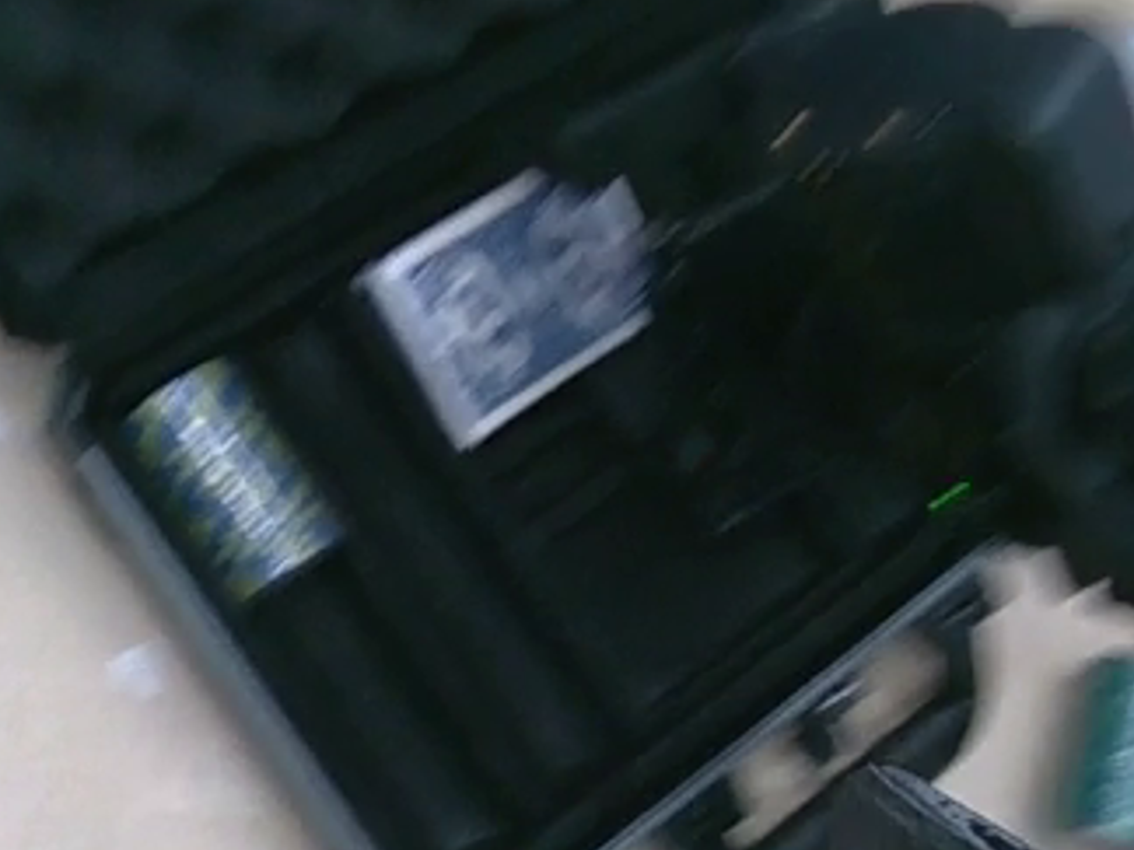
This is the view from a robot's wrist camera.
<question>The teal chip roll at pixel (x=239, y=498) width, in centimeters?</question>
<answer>about 4.3 cm</answer>
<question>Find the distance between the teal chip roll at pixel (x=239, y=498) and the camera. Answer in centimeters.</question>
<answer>about 45.2 cm</answer>
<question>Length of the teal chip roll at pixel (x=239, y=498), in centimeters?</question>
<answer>about 6.7 cm</answer>
